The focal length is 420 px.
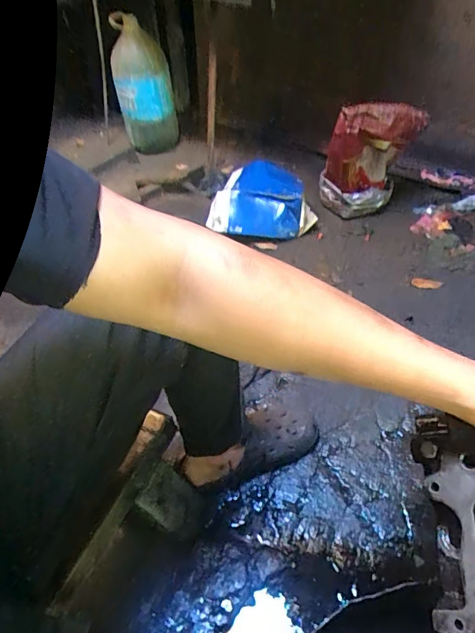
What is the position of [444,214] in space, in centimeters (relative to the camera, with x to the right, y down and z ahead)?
(60.8, -30.0, 122.2)

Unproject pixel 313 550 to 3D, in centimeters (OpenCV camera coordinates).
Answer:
(12.8, 39.3, 69.5)

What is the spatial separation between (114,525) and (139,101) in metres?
1.460

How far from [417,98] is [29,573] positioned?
5.494ft

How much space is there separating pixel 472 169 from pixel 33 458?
1.523m

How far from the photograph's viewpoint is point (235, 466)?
729 mm

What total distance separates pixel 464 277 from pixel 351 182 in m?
0.426

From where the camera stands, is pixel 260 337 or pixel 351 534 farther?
pixel 351 534

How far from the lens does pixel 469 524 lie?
327 millimetres

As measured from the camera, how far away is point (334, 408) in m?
0.875

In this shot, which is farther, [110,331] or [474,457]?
[110,331]

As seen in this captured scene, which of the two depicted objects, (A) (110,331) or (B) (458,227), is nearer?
(A) (110,331)

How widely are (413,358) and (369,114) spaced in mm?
996

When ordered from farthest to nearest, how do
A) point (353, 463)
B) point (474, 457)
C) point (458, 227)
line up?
point (458, 227) > point (353, 463) > point (474, 457)

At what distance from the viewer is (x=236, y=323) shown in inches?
11.22

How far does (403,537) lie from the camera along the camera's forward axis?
69.9 centimetres

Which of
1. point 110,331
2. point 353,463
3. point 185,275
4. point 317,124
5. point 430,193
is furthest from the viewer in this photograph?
point 317,124

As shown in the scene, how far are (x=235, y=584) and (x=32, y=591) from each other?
0.352 metres

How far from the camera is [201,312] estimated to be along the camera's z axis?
286 mm

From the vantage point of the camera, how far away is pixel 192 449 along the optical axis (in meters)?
0.682

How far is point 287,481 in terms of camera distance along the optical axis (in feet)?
2.535

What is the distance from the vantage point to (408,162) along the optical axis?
4.862 ft

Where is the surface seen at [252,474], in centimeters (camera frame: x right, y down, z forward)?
(2.9, 30.0, 78.6)
